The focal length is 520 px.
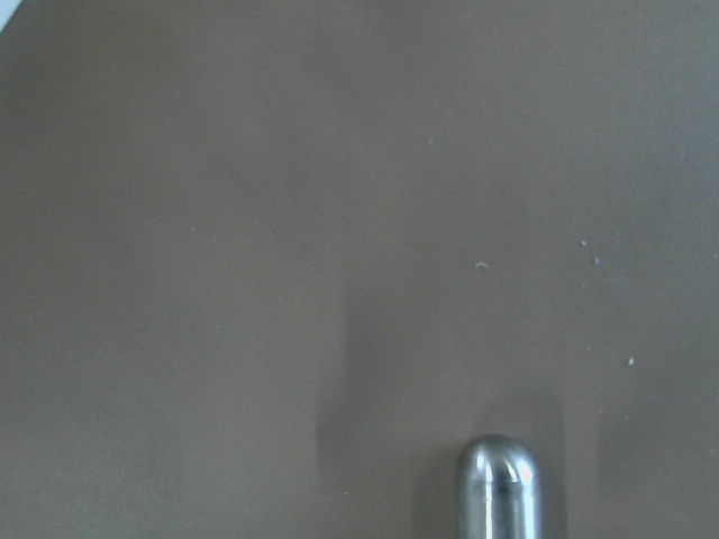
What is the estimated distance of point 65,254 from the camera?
0.17m

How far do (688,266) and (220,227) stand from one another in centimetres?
14.7

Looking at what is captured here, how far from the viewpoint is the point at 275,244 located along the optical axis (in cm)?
16.7

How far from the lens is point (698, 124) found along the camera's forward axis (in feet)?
0.52

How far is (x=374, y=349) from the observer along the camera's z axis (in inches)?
6.58

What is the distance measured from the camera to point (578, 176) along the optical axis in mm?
161

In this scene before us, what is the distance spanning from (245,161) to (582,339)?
12.0 centimetres

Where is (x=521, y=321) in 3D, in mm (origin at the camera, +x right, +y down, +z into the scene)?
(51, 15, 164)

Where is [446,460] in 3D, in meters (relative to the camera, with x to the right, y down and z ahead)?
(0.028, 0.061, 0.168)

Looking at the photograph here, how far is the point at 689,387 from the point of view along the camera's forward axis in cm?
16.3

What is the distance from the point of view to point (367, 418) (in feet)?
0.55

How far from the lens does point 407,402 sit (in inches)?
6.59

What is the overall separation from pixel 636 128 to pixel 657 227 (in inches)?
1.22

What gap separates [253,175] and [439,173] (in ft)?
0.19

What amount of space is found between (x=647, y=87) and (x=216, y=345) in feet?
0.51

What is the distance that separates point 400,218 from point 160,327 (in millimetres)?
86

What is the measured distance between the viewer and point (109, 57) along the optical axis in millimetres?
166

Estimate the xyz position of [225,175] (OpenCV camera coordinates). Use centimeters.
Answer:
(-4.3, -3.1, 16.7)
